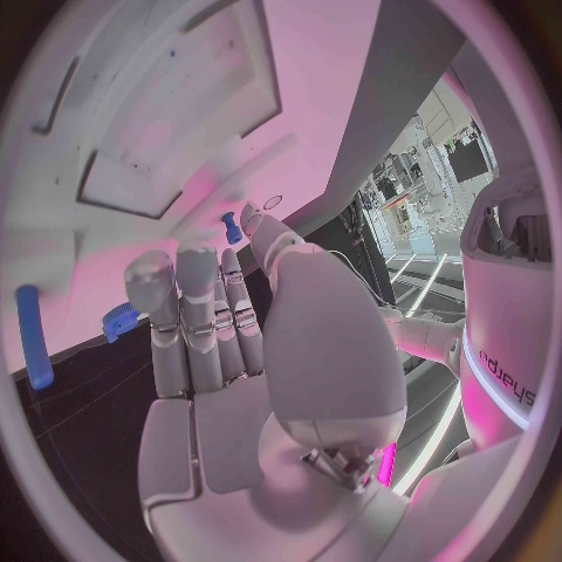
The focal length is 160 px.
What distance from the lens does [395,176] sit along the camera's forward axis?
2.388 metres

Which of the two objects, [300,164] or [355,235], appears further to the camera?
[355,235]

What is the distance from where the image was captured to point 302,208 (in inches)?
10.38

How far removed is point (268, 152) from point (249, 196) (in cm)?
3.9

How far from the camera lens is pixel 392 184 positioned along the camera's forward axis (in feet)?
7.834

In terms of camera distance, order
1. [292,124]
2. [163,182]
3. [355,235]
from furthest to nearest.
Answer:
[355,235]
[292,124]
[163,182]

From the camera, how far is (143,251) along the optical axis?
0.097m

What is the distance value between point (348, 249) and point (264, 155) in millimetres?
654

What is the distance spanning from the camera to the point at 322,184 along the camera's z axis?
8.08 inches

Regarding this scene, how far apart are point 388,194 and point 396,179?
38.8cm

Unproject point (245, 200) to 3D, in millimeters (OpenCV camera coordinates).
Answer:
(-25, -54, 126)

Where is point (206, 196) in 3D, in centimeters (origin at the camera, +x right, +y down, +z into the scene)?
(-4.6, -4.5, 9.5)

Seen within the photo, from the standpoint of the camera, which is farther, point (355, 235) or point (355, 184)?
point (355, 235)

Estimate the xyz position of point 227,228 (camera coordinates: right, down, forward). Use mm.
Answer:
(-39, -35, 126)

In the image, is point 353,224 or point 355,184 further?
point 353,224

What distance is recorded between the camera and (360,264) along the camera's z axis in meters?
0.635

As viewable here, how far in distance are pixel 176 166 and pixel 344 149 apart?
0.555 feet

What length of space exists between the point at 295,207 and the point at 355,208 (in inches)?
20.58

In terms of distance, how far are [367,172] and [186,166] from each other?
1.118 ft

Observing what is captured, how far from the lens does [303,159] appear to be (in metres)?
0.121

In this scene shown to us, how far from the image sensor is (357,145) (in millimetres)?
146

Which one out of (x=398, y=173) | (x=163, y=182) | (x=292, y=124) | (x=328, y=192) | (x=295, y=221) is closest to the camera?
(x=163, y=182)

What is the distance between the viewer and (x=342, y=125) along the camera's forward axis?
101 mm
